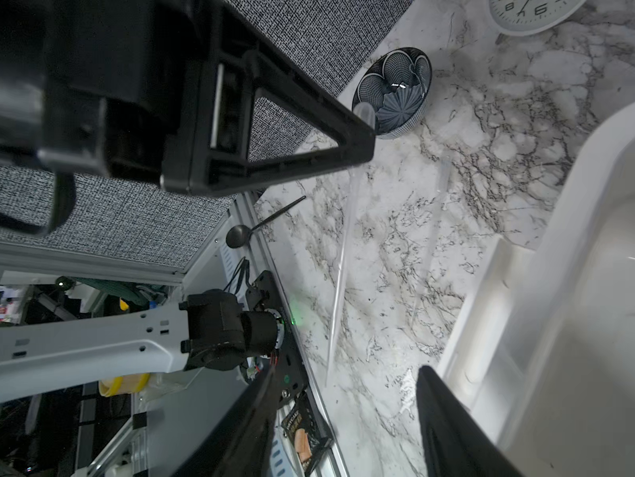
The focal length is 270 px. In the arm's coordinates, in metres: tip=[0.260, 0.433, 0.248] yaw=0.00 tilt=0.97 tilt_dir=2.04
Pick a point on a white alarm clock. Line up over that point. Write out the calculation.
White alarm clock: pixel (521, 17)
Spot straight below the gripper: (468, 350)
Error right in the image ~ 0.114 m
Error up in the image ~ 0.322 m
Image right, in the arm's axes = (cos(yaw), sin(yaw)) = (cos(0.00), sin(0.00)) = (1.000, 0.000)
Image up, in the arm's axes = (-sin(yaw), cos(yaw)) = (0.000, 1.000)
Move = error right * image right + error up * image up = 0.114 * (1.000, 0.000) + 0.322 * (0.000, 1.000) = (0.114, 0.322) m
New position = tip + move = (0.260, 0.433) + (0.114, 0.322) = (0.374, 0.755) m
Distance to move = sqrt(0.114**2 + 0.322**2) = 0.342 m
Lined up already (within 0.02 m)? 0.342 >= 0.02, so no
